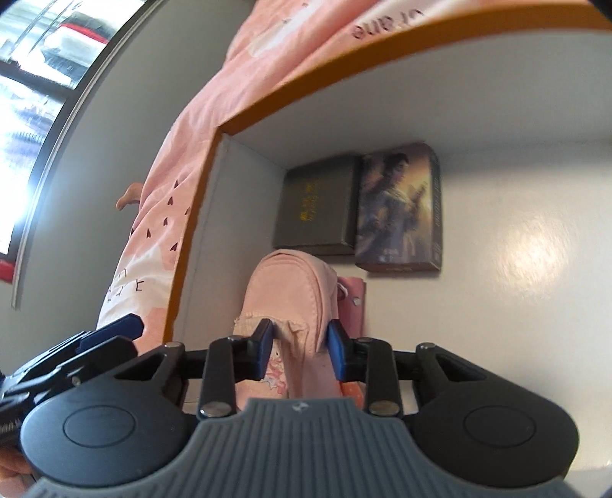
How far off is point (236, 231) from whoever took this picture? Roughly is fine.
219 millimeters.
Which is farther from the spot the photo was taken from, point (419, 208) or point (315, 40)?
Point (315, 40).
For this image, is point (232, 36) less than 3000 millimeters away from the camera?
Yep.
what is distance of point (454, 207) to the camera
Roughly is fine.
176 millimeters.
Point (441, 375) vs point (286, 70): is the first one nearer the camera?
Yep.
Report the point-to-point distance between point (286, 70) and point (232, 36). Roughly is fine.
1509 millimeters.
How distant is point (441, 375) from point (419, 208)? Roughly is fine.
127 millimeters.
